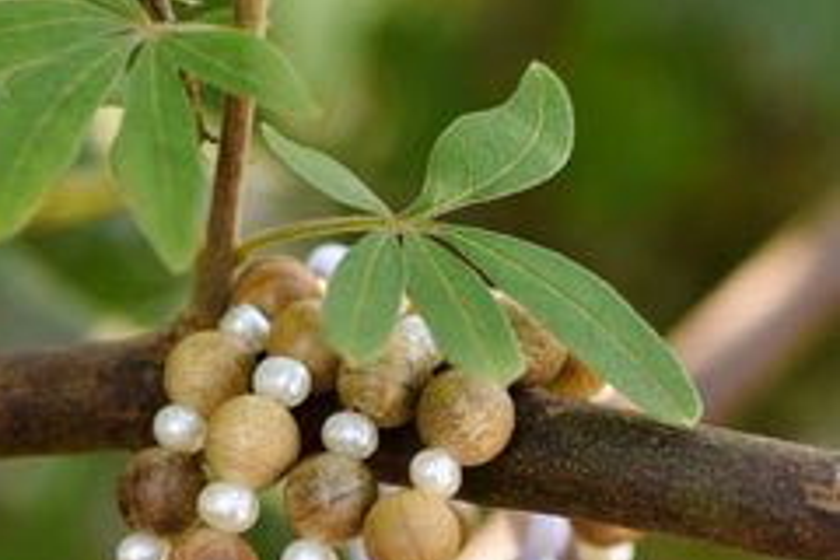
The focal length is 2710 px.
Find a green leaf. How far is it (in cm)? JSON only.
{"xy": [586, 320], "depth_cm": 21.8}
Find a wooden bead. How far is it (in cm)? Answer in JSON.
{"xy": [411, 537], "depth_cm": 22.8}
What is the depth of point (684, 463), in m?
0.22
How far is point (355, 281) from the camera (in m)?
0.21
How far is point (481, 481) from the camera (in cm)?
22.9
